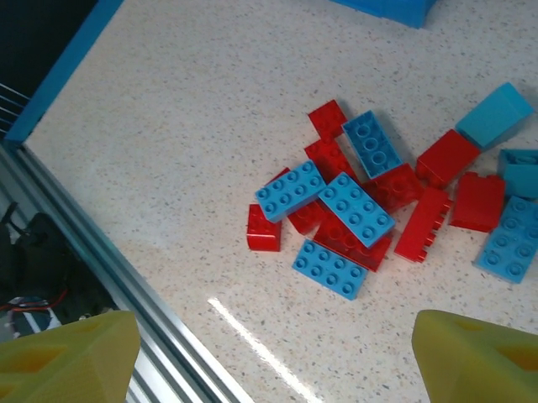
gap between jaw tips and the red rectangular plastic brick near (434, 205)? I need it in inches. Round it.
Approx. 9 inches

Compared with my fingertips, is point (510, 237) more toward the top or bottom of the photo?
Top

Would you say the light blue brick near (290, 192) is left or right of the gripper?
Right

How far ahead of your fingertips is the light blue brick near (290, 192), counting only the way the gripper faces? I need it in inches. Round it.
Approx. 8 inches

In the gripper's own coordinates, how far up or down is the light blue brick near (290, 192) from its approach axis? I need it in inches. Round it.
Down 2 inches

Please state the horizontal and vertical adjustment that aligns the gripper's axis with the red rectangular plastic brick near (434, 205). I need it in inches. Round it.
Right 5 inches, down 2 inches

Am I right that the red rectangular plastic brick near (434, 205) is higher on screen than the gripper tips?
Yes

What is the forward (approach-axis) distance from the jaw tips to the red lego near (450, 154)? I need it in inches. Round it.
Approx. 8 inches

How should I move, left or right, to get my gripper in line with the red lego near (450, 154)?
Right

